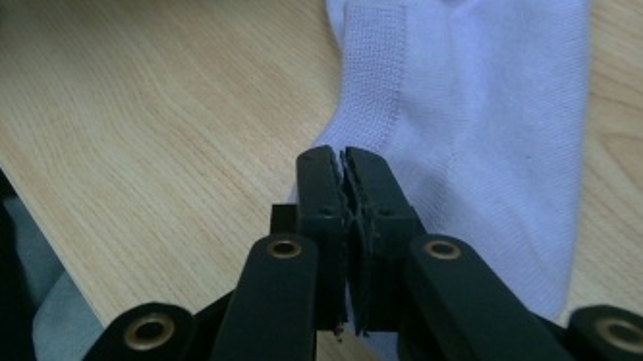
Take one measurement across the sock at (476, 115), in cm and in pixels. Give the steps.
Physical size ≈ 6.3 cm
Edges: (341, 104), (583, 124)
Size in the image = √((583 - 341)² + (124 - 104)²) = 243 px
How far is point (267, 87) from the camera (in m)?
0.133
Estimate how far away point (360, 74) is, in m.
0.119
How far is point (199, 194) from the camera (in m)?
0.123
